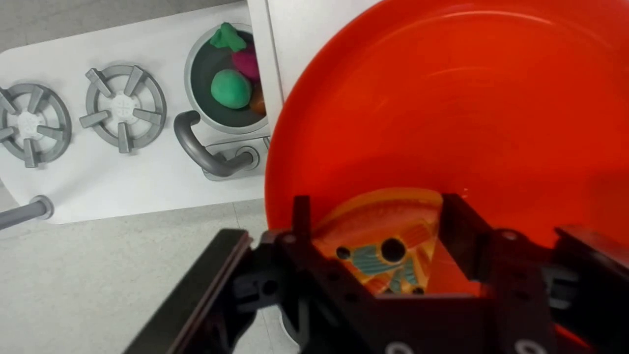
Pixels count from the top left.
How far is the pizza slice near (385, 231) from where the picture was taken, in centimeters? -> 16.8 centimeters.
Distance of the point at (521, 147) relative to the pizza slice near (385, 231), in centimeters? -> Looks like 7.3 centimeters.
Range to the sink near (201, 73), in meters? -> Maybe 0.574 meters.
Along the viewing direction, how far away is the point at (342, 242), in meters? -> 0.171 meters or so.
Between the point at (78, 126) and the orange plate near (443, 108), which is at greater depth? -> The point at (78, 126) is further.
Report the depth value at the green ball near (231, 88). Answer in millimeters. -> I'd say 575 millimeters.
